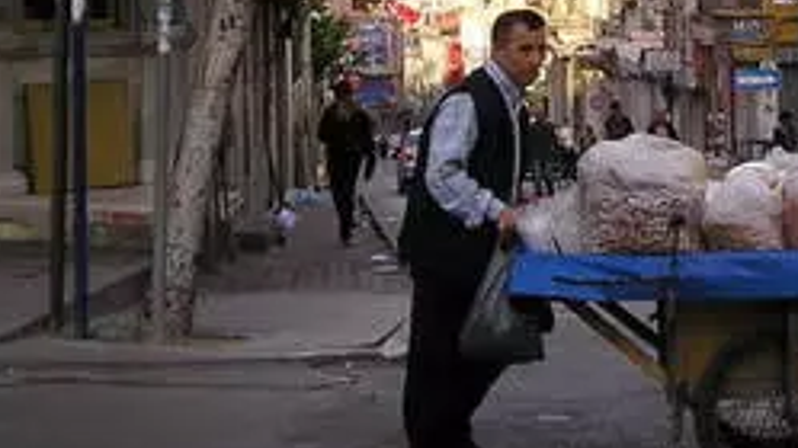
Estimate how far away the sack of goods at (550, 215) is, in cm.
802.7
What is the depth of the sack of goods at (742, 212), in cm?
791.8
